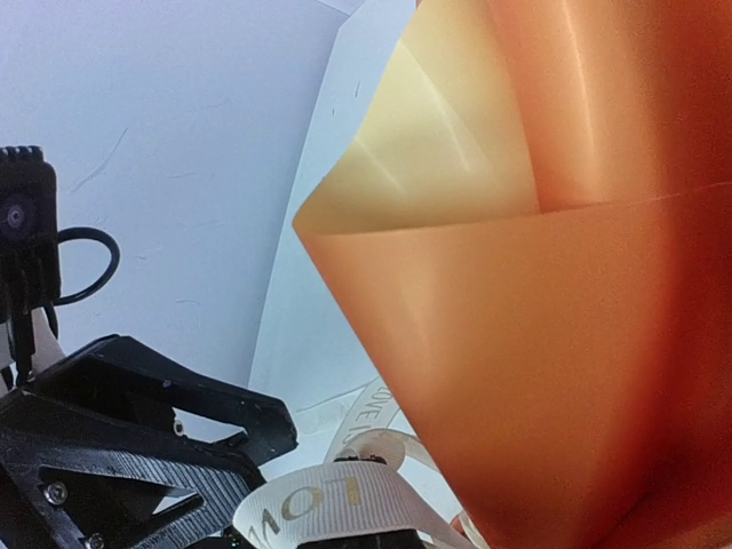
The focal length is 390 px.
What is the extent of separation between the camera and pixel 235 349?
21.18 inches

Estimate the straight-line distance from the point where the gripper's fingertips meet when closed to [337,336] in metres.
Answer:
0.22

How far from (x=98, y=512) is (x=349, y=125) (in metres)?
0.41

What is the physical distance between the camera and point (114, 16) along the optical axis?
0.42 meters

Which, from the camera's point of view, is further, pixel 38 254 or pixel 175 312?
pixel 175 312

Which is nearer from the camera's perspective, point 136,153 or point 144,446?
point 144,446

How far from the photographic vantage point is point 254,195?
54.2cm

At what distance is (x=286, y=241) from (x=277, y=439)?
1.353 feet

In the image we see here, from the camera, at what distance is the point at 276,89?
54.5cm

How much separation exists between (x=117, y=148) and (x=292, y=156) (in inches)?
10.10

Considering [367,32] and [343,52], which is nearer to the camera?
[367,32]

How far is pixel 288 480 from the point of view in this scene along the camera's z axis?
0.256ft

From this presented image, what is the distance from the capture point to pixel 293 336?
16.03 inches

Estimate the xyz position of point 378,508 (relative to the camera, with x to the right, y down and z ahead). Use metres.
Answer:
(0.004, 0.046, 0.068)

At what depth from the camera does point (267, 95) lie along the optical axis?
0.54m

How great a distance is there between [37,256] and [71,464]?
7.1cm

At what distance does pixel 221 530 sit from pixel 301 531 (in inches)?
1.61

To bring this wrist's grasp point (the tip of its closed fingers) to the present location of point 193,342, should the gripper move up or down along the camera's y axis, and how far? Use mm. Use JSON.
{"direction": "down", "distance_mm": 42}

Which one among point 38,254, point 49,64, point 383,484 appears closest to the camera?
point 383,484

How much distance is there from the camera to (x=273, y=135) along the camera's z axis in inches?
21.66

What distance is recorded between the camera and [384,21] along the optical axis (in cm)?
39.5

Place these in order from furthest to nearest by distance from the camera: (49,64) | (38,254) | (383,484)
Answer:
(49,64) → (38,254) → (383,484)

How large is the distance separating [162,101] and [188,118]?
0.151 feet

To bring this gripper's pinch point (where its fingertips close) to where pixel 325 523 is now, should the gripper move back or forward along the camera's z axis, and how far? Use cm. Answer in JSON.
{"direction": "back", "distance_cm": 3.0}

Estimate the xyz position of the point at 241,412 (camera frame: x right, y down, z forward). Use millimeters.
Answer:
(-35, 42, 112)

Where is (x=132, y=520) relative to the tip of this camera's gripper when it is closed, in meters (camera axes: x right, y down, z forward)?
(-0.071, 0.023, -0.004)

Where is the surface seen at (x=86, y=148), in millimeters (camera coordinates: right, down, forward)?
(-365, -171, 425)
